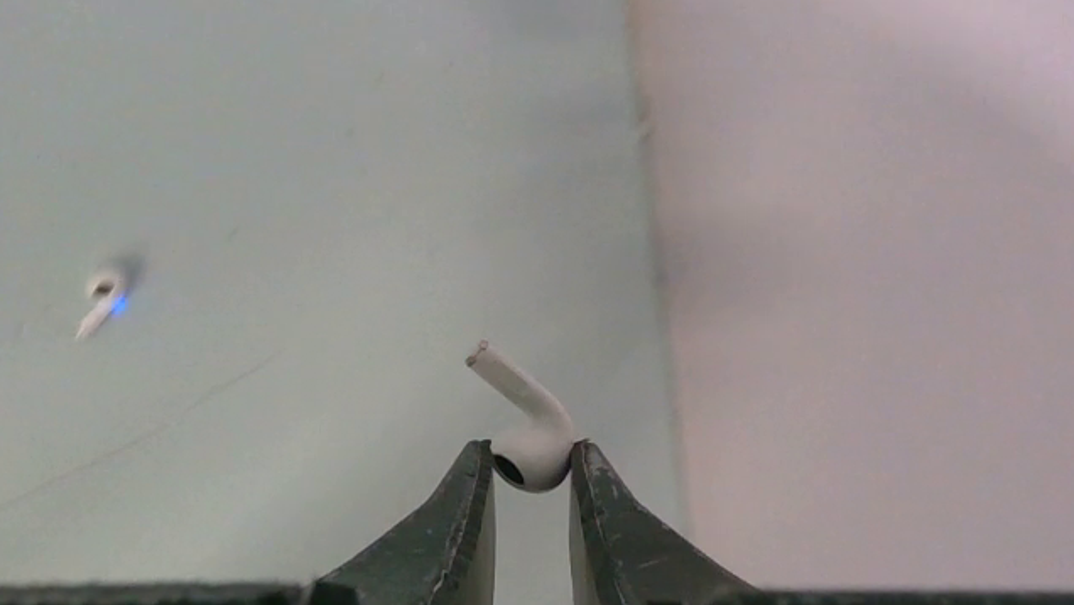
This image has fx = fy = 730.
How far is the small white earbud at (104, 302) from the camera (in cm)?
32.9
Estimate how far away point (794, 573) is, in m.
0.688
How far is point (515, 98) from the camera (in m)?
0.494
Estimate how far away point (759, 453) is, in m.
0.666
